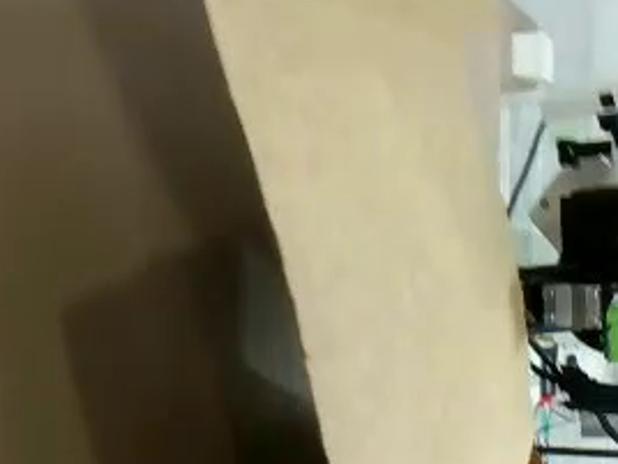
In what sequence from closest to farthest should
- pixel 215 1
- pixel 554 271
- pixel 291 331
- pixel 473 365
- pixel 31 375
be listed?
pixel 215 1 < pixel 31 375 < pixel 473 365 < pixel 291 331 < pixel 554 271

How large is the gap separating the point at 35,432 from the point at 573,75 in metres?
3.043

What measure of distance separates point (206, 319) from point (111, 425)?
0.056 meters

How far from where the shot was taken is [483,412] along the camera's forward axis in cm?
24.1

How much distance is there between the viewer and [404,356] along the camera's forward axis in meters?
0.171

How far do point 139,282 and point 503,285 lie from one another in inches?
5.89

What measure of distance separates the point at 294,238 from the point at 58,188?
0.081m

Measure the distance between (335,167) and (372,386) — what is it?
0.132 feet

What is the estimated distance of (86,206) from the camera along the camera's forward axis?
0.196 metres

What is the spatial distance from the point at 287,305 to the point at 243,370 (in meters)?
0.040

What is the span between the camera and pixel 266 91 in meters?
0.128

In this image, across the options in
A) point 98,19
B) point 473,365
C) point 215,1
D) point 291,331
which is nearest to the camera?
point 215,1

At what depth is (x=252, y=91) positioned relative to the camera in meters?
0.124

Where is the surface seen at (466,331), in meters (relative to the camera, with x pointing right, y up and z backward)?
(0.045, -0.028, -0.234)

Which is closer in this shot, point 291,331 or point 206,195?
point 206,195

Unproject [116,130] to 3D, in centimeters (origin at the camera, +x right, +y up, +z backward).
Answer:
(-4.8, 2.6, -20.6)

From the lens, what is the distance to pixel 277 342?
0.999ft

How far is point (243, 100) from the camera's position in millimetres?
120

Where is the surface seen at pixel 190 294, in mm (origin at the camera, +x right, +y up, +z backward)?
(-35, -18, -244)

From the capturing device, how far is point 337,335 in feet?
0.452

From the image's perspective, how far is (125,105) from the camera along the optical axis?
0.690 feet

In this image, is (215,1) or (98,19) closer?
(215,1)
